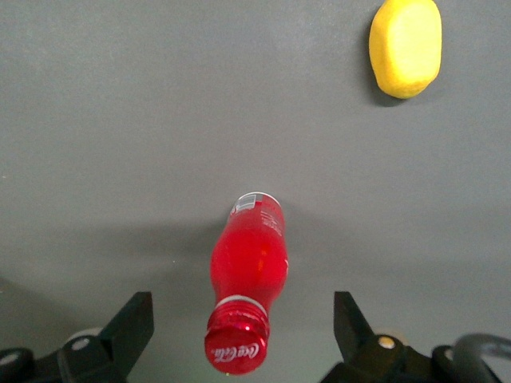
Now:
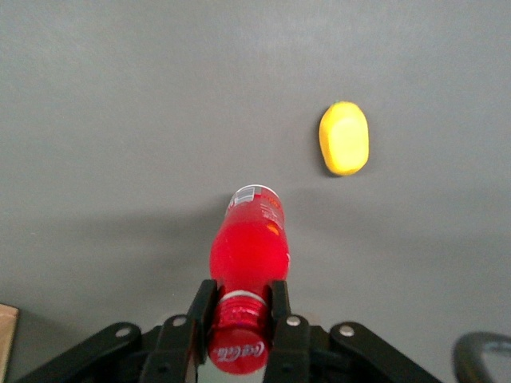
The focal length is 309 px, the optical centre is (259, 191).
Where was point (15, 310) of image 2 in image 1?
out of view
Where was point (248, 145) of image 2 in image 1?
[273, 60]
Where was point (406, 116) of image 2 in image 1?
[494, 14]
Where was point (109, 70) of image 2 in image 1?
out of view
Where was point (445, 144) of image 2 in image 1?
out of view
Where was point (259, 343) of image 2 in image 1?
moved
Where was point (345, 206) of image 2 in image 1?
[404, 145]
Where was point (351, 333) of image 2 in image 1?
on the gripper
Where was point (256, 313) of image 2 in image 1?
moved
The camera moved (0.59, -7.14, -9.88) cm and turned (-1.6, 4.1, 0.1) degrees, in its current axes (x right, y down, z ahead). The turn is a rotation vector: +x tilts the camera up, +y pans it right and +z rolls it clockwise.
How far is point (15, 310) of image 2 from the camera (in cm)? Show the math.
In image 1: out of view, so can't triangulate
Depth by eye ≈ 39.5 cm
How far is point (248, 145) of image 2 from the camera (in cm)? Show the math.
In image 1: (273, 60)
Lens distortion: small
With the camera's turn undone = (273, 60) rotated by (1.6, -4.1, -0.1) degrees = (251, 50)
Disparity in y = 50 − 145 = -95 px
Pixels from centre = 50 − 191 = -141 px
Depth = (focal length × move down − pixels from centre × move ahead) / disparity = (309 × (-7.14) − (-141) × (-9.88)) / (-95) = (-2206.26 − 1393.08) / (-95) = -3599.34 / (-95) = 37.9 cm
